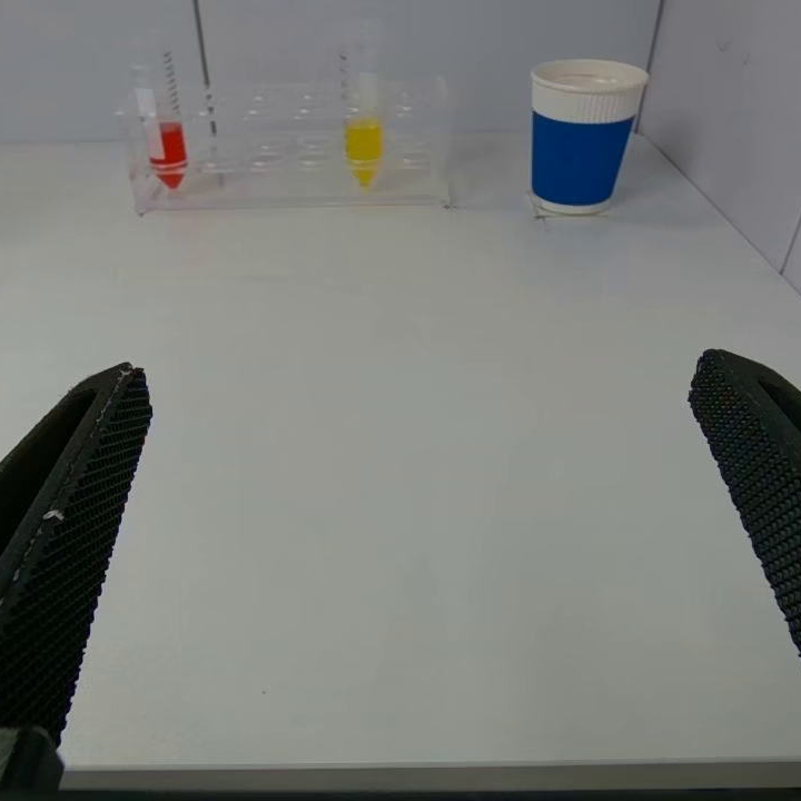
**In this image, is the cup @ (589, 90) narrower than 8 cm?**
Yep

